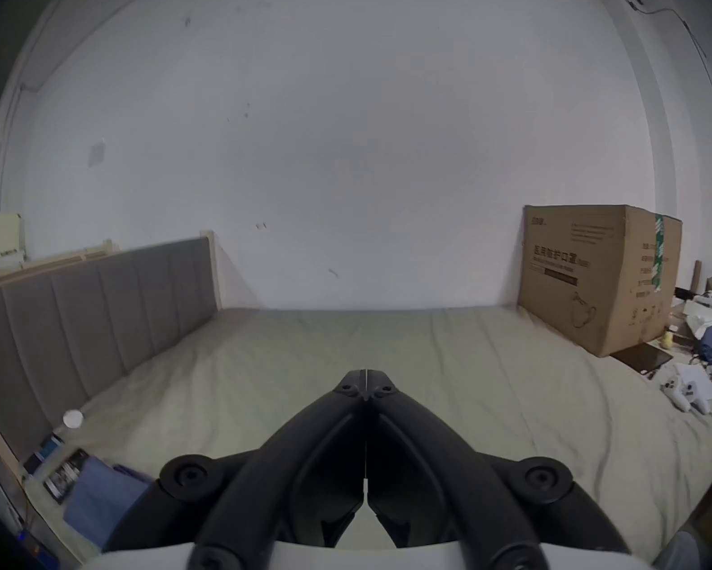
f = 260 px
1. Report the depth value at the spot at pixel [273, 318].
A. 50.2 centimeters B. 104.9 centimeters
B.
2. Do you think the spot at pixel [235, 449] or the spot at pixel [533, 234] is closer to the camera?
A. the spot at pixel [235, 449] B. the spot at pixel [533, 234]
A.
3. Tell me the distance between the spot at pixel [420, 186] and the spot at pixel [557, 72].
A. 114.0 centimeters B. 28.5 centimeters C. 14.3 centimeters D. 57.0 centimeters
A.
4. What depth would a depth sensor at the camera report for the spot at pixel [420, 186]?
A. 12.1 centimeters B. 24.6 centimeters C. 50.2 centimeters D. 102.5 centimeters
D.
